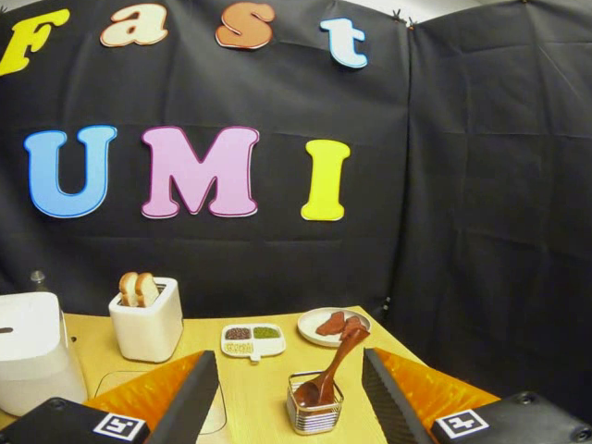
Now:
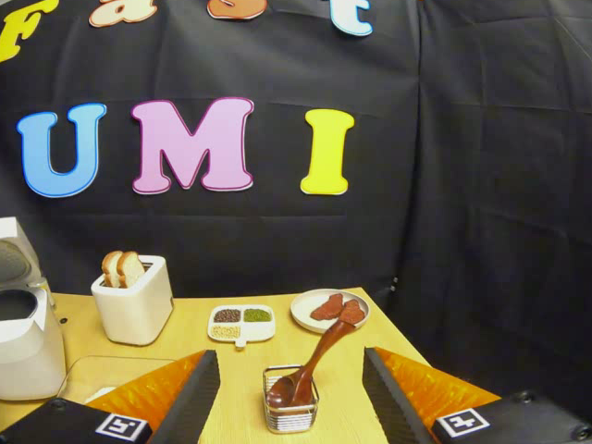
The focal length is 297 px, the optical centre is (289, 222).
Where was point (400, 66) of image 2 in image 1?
[391, 96]
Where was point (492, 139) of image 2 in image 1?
[477, 165]
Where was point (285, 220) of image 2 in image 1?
[286, 244]
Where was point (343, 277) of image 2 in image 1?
[341, 297]
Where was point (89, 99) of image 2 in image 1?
[99, 121]
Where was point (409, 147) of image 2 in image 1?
[399, 174]
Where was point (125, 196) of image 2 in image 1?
[133, 219]
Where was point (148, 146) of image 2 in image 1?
[158, 172]
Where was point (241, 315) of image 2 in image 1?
[251, 333]
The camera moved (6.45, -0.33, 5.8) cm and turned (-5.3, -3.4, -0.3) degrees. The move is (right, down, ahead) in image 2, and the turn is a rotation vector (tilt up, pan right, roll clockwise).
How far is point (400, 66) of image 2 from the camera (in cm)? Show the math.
Same point in image 1: (391, 96)
Lens distortion: too large to triangulate
Depth by eye ≈ 94.9 cm
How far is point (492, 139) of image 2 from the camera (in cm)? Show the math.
Same point in image 1: (477, 165)
Lens distortion: too large to triangulate
Depth by eye ≈ 73.9 cm
